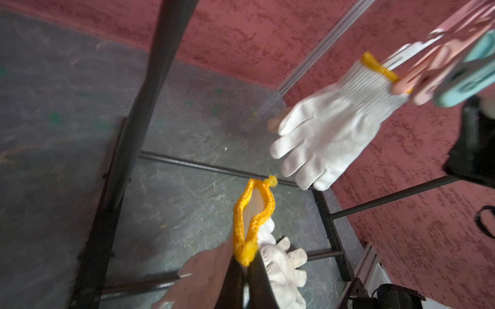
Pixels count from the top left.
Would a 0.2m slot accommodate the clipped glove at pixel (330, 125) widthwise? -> Yes.
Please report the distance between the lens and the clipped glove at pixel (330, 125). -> Around 0.247m.
